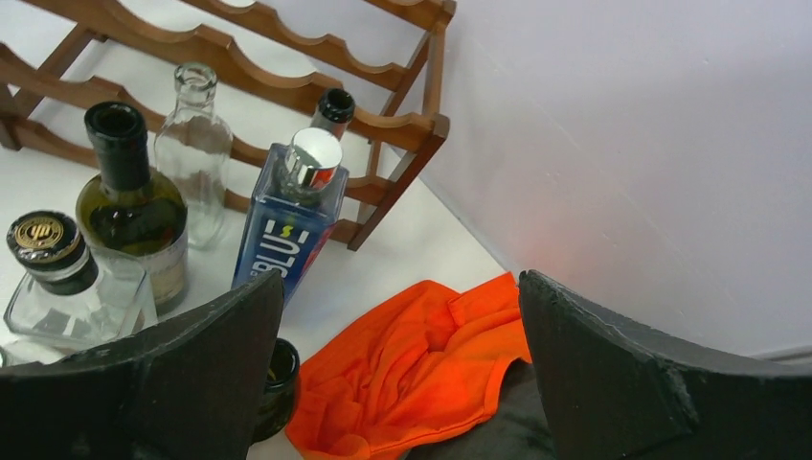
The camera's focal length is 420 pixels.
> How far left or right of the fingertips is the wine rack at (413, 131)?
0.010 metres right
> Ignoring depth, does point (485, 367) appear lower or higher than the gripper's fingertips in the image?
lower
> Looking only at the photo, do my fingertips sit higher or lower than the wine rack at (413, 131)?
lower
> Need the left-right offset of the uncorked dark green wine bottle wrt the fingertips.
0.194 metres left
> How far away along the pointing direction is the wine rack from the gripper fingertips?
0.242 metres
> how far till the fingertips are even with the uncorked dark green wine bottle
0.118 metres
